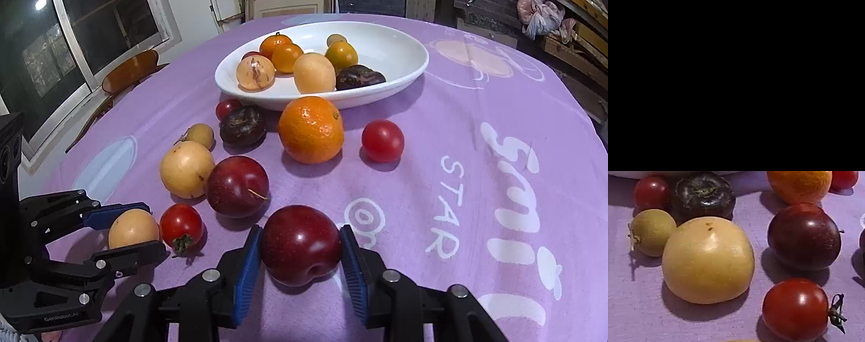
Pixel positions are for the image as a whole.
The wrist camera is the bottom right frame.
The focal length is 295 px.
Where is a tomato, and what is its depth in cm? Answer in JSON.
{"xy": [795, 309], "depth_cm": 12.4}
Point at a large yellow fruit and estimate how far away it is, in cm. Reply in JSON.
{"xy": [708, 260], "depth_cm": 12.9}
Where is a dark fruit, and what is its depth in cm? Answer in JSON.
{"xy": [703, 195], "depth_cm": 18.1}
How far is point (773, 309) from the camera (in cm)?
12.8
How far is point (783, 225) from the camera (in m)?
0.151
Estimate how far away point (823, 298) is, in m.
0.128
